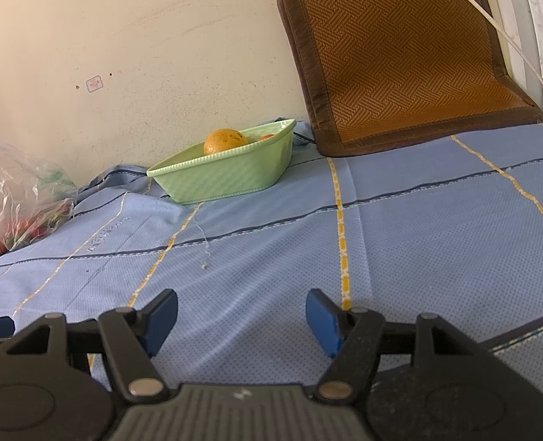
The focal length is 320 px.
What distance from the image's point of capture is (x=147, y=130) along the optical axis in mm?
527

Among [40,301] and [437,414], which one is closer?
[437,414]

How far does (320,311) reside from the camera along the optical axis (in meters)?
0.112

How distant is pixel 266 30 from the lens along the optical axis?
44.0 centimetres

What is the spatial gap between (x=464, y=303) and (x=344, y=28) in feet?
1.388

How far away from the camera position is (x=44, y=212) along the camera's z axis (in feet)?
1.562

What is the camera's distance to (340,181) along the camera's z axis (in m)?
0.317

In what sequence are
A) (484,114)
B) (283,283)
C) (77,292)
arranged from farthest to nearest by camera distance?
1. (484,114)
2. (77,292)
3. (283,283)

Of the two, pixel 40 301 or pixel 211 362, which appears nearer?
pixel 211 362

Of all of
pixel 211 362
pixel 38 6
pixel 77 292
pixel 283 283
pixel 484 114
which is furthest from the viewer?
pixel 38 6

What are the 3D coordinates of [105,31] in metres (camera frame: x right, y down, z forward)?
(-0.281, -0.334, 0.435)

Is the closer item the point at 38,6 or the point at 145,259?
the point at 145,259

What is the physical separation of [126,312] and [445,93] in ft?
1.746

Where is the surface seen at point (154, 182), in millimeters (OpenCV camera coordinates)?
(-202, -66, 531)

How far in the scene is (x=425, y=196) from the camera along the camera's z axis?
243 millimetres

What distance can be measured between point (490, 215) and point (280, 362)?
0.175 metres

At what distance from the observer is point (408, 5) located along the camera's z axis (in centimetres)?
38.2

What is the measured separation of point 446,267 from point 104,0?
0.612m

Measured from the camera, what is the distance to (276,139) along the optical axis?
336 mm

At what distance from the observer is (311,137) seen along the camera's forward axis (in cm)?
49.2

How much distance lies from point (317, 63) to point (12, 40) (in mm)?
614

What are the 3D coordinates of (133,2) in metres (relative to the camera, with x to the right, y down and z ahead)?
(-0.221, -0.370, 0.413)

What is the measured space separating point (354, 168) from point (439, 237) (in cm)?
16.4
